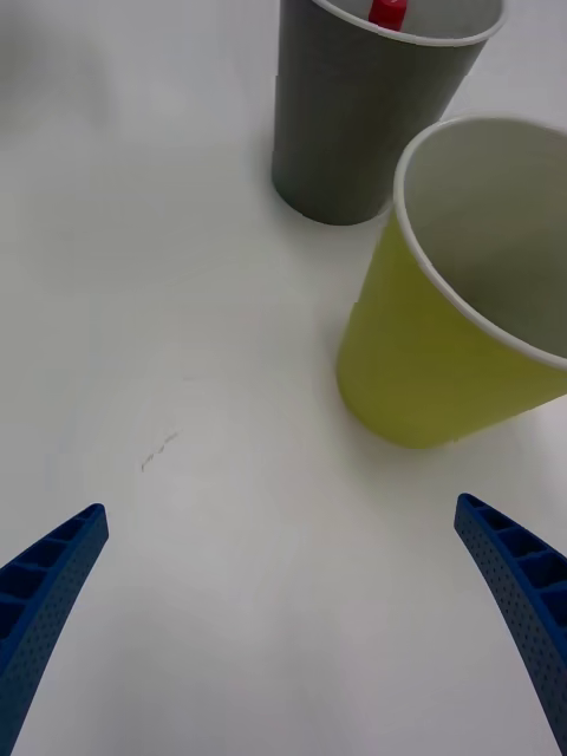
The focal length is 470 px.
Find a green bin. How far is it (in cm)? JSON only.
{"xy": [427, 367], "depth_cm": 31.1}
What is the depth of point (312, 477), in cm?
42.8
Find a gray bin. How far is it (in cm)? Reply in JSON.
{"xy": [343, 130], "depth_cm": 43.8}
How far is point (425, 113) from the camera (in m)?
0.43
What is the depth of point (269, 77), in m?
0.69
